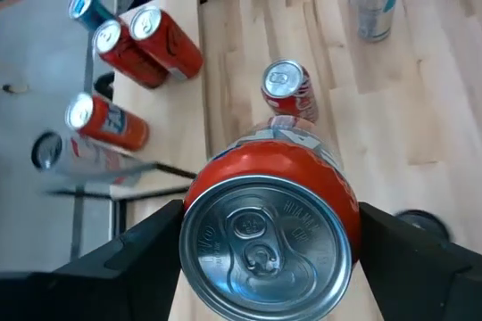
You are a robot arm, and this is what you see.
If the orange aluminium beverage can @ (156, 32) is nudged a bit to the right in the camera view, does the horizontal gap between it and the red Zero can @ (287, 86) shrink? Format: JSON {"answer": "yes"}
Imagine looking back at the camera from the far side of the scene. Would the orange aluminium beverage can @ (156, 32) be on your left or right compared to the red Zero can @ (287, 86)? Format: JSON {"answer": "right"}
